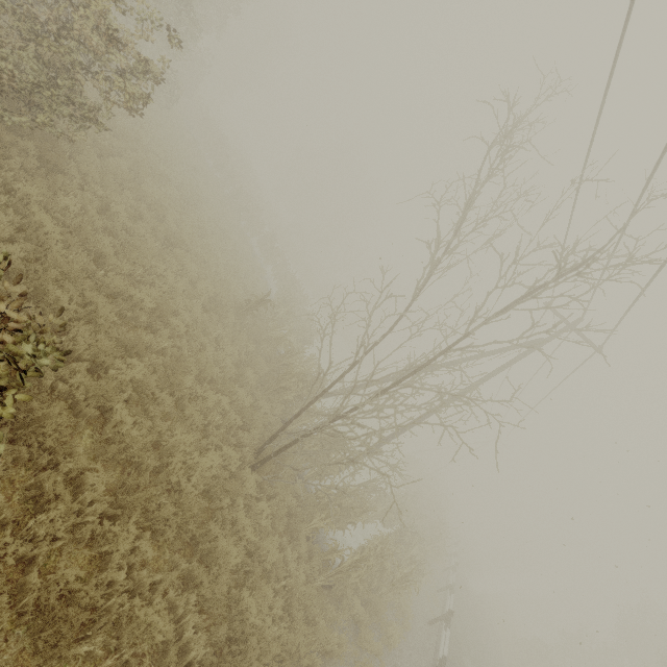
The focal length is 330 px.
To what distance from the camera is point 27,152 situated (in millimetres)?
7664

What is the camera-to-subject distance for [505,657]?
27766 millimetres

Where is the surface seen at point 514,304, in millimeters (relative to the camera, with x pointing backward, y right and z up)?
(-7273, 3944, 625)

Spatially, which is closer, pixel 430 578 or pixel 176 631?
pixel 176 631

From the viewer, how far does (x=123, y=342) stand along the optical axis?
7.18m

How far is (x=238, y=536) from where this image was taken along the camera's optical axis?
6867mm

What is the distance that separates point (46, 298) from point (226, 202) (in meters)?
20.4

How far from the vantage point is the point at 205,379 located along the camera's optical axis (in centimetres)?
916

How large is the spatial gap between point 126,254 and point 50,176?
2227 millimetres

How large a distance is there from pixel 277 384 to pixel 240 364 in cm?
152

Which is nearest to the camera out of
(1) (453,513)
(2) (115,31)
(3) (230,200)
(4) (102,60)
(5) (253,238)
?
(2) (115,31)

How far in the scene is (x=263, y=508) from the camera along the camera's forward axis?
784cm

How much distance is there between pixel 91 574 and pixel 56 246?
566 cm

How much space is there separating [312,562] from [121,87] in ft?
39.7

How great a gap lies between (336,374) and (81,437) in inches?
1000

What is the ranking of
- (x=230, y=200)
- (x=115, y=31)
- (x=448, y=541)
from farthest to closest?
1. (x=448, y=541)
2. (x=230, y=200)
3. (x=115, y=31)

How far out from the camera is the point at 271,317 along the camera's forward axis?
51.9 feet

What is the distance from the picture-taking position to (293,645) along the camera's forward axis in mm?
6371

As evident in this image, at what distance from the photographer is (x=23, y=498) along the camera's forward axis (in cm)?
415

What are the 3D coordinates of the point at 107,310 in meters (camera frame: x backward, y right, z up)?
(-6.59, -4.46, 0.46)

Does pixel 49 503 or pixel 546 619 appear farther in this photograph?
pixel 546 619

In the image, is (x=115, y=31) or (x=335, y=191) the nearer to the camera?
(x=115, y=31)
